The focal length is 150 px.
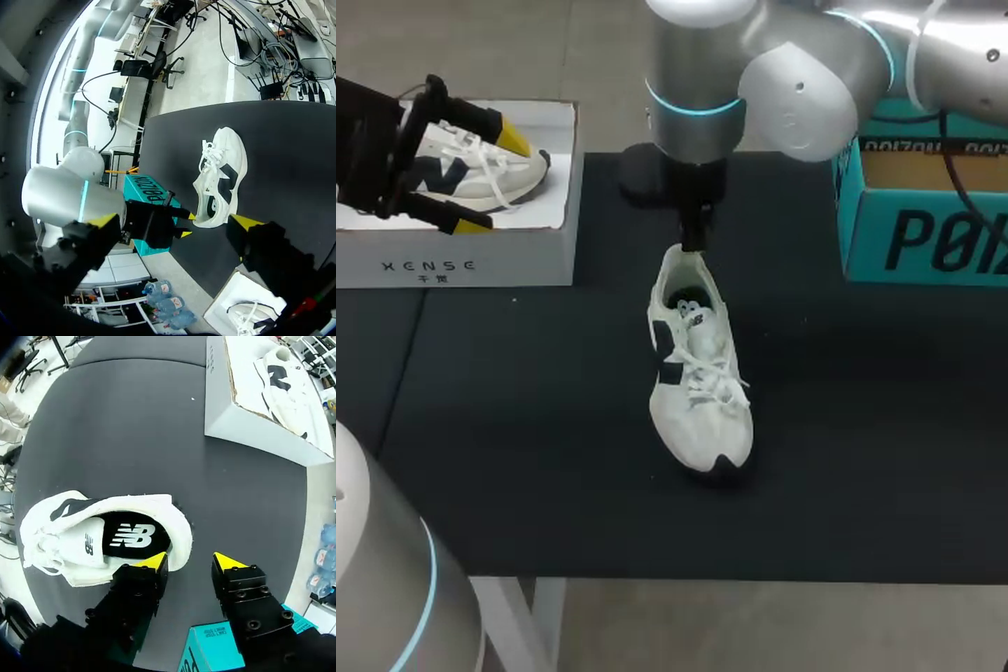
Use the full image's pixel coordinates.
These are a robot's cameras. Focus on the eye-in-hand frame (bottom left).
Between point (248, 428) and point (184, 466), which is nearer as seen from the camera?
point (248, 428)

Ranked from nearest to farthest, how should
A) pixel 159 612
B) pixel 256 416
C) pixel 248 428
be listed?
pixel 256 416 → pixel 248 428 → pixel 159 612

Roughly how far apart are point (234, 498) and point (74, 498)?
256 millimetres

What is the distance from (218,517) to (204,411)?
19.0 cm

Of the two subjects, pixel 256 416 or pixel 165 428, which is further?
pixel 165 428

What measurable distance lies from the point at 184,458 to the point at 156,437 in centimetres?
5.8

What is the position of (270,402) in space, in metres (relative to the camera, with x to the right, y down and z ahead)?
(0.218, -0.232, 0.212)

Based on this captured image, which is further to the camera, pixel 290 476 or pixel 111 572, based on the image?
pixel 290 476

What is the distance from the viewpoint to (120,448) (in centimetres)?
21.6

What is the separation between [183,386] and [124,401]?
115 millimetres

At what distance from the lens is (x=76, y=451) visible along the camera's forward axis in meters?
0.210

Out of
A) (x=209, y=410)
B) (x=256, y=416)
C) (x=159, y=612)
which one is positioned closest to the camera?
(x=256, y=416)

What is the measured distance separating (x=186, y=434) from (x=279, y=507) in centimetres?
23.3

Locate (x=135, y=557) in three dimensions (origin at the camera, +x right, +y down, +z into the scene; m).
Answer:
(-0.041, 0.064, 0.170)

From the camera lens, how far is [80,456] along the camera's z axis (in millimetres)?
211

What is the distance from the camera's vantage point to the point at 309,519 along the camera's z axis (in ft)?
0.889

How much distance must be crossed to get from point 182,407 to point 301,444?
0.718 ft

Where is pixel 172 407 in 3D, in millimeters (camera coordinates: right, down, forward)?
(2, -169, 220)

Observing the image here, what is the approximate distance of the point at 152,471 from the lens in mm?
221

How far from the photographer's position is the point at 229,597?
0.063 m

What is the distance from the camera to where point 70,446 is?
0.684 feet

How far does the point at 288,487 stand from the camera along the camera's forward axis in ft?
0.797

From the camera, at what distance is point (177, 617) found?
0.230m
